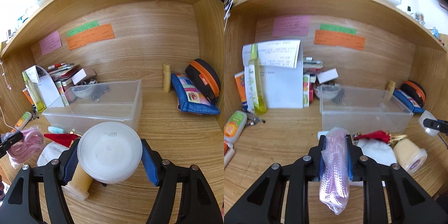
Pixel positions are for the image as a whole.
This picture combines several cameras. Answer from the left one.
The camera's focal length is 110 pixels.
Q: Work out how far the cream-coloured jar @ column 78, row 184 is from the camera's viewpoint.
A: 11.8 centimeters
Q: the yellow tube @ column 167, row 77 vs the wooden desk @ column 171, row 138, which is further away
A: the yellow tube
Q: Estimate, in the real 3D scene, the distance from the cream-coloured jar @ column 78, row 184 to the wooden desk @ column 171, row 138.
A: 20.2 centimeters
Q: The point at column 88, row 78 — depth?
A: 39.9 centimeters
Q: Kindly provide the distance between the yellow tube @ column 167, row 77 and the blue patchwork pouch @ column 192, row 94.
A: 12.7 centimeters
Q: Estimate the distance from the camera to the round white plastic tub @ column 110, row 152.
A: 9.3 centimeters
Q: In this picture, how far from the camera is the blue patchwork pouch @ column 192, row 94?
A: 20.7 centimeters
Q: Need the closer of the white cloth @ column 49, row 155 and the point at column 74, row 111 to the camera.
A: the white cloth @ column 49, row 155
